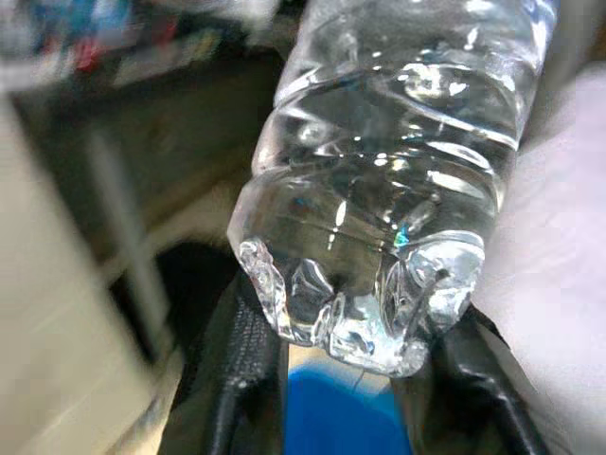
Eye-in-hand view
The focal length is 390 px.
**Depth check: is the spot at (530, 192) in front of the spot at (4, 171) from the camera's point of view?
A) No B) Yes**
A

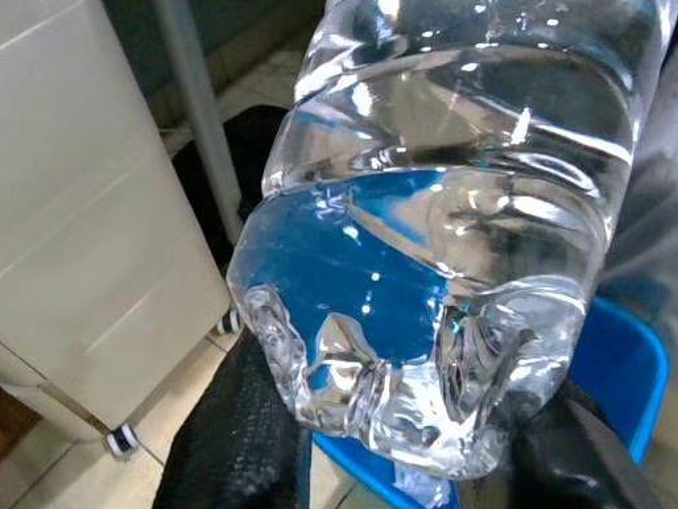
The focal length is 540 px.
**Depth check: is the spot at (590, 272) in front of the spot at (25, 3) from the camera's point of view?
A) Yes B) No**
A

